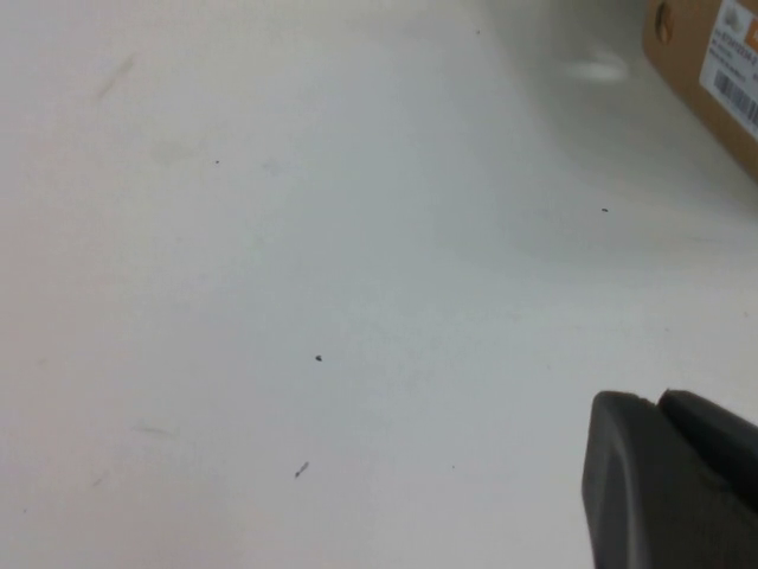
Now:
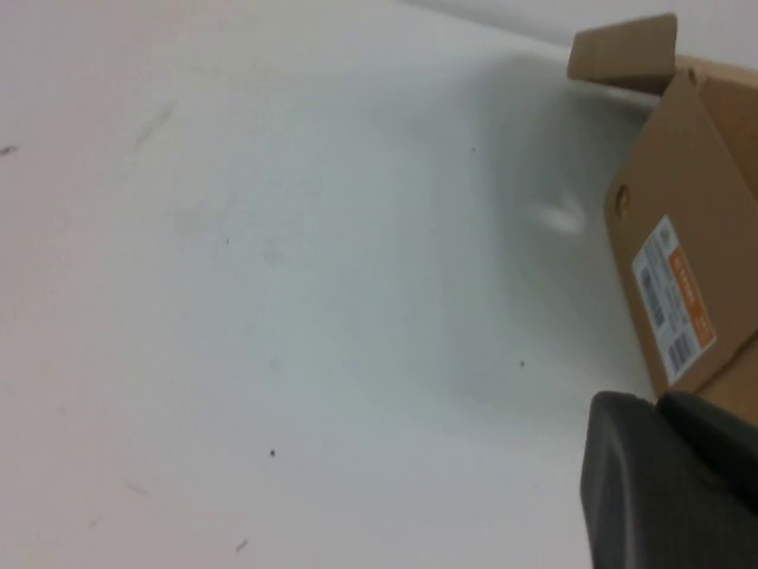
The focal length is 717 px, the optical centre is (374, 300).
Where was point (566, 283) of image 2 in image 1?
[627, 127]
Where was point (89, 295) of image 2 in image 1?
[66, 238]
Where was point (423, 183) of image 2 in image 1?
[430, 70]
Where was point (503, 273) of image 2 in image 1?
[549, 131]
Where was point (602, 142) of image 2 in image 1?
[620, 2]
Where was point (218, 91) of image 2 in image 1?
[183, 37]
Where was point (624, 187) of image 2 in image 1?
[664, 9]
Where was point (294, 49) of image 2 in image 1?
out of view
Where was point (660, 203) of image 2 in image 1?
out of view
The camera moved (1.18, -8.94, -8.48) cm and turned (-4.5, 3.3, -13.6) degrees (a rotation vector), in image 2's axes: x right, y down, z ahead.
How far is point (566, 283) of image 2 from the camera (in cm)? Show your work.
Same point in image 1: (627, 127)
Lens distortion: small
With the camera's turn undone = (627, 127) rotated by (4.5, -3.3, 13.6) degrees = (626, 131)
Disparity in y = 131 - 283 = -152 px
Pixels from centre = 131 - 300 = -169 px
Depth = (focal length * move down - pixels from centre * move ahead) / disparity = (717 * (-8.94) - (-169) * (-8.48)) / (-152) = (-6409.98 - 1433.12) / (-152) = -7843.1 / (-152) = 51.6 cm
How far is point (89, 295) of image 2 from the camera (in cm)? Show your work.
Same point in image 1: (66, 238)
Lens distortion: small
With the camera's turn undone = (66, 238) rotated by (4.5, -3.3, 13.6) degrees = (43, 100)
Disparity in y = 100 - 295 = -195 px
Pixels from centre = 100 - 300 = -200 px
Depth = (focal length * move down - pixels from centre * move ahead) / disparity = (717 * (-8.94) - (-200) * (-8.48)) / (-195) = (-6409.98 - 1696) / (-195) = -8105.98 / (-195) = 41.6 cm
